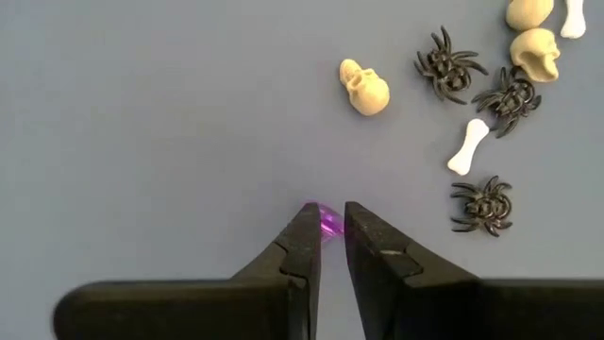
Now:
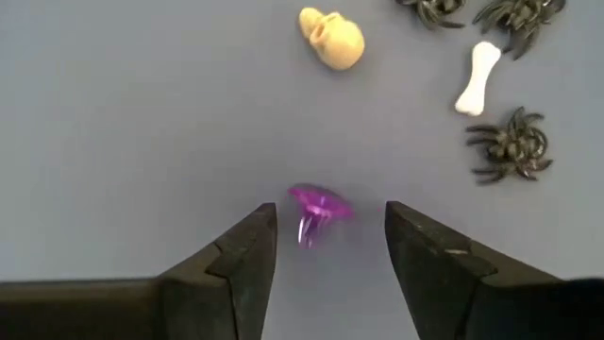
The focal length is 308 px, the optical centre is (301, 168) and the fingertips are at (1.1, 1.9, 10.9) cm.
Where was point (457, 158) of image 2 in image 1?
[440, 206]
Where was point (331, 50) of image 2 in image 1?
[362, 98]
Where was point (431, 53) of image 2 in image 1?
[437, 118]
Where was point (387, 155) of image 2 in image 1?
[386, 192]
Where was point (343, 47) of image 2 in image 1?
[372, 98]
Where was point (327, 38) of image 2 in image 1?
[361, 88]
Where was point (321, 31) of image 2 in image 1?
[358, 81]
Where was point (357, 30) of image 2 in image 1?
[386, 88]
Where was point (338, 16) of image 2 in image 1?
[373, 73]
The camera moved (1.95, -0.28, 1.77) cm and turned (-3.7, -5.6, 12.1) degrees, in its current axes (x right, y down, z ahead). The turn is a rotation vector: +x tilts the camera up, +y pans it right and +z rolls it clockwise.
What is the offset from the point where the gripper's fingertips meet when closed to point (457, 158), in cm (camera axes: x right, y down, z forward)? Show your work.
Match in image 1: (440, 206)
Lens distortion: small
Corrected for the turn = (440, 206) rotated by (3.7, 5.6, -12.1) degrees = (480, 153)
Shift in x = 480 - 457 = 23 px
Pixels from centre = 480 - 301 = 179 px
Depth = (focal length × move right - pixels from centre × move ahead) / shift = (308 × 1.95 - 179 × 1.77) / 23 = (600.6 - 316.83) / 23 = 283.77 / 23 = 12.3 cm
Right of the camera = (x - centre x) × depth / focal length = (457 - 301) × 12.3 / 308 = 6.2 cm
Down from the camera = (y - centre y) × depth / focal length = (158 - 168) × 12.3 / 308 = -0.4 cm
Offset = (right, down, depth) - fingertips = (6.2, -0.4, 12.3) - (1.1, 1.9, 10.9) = (5.1, -2.3, 1.4) cm
Would closing now pinch that exact spot? no
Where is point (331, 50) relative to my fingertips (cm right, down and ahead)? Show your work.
Match in image 1: (362, 98)
Lens distortion: small
Corrected for the turn = (362, 98) rotated by (3.7, 5.6, -12.1) degrees = (376, 60)
Shift in x = 376 - 331 = 45 px
Pixels from centre = 376 - 301 = 75 px
Depth = (focal length × move right - pixels from centre × move ahead) / shift = (308 × 1.95 - 75 × 1.77) / 45 = (600.6 - 132.75) / 45 = 467.85 / 45 = 10.4 cm
Right of the camera = (x - centre x) × depth / focal length = (331 - 301) × 10.4 / 308 = 1.0 cm
Down from the camera = (y - centre y) × depth / focal length = (50 - 168) × 10.4 / 308 = -4.0 cm
Offset = (right, down, depth) - fingertips = (1.0, -4.0, 10.4) - (1.1, 1.9, 10.9) = (-0.1, -5.9, -0.5) cm
Would closing now pinch that exact spot? no
